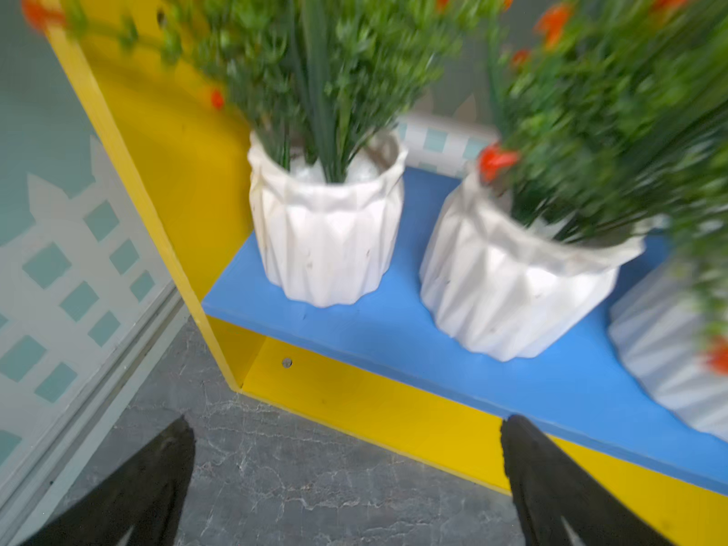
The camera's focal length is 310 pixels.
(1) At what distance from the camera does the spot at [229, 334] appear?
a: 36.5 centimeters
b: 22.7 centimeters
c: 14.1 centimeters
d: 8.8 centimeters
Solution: b
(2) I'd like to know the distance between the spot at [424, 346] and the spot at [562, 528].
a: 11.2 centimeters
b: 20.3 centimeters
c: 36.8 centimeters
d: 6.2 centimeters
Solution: a
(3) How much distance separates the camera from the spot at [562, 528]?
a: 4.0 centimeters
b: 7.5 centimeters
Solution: b
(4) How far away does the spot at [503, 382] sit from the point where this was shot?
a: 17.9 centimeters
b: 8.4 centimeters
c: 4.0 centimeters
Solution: a
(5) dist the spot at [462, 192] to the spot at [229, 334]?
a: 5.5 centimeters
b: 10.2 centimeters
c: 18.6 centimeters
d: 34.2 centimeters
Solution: c
